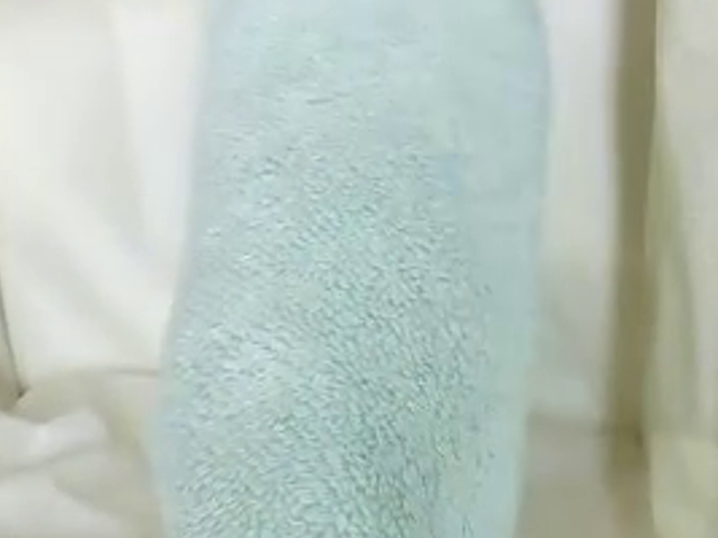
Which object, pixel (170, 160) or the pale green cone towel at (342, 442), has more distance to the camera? pixel (170, 160)
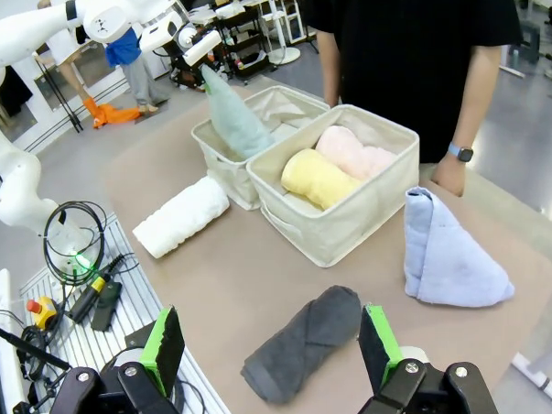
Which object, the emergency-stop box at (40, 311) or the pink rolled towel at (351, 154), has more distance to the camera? emergency-stop box
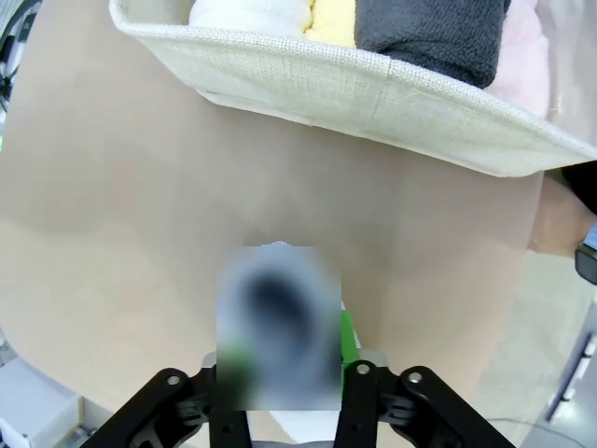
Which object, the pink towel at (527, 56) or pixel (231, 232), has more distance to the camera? pixel (231, 232)
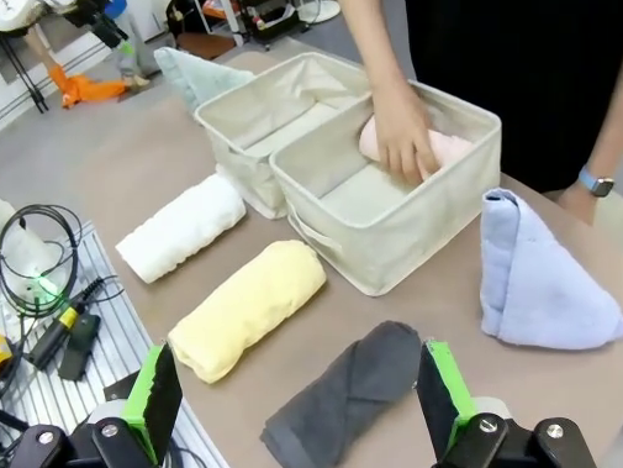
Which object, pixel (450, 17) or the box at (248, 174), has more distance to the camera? box at (248, 174)
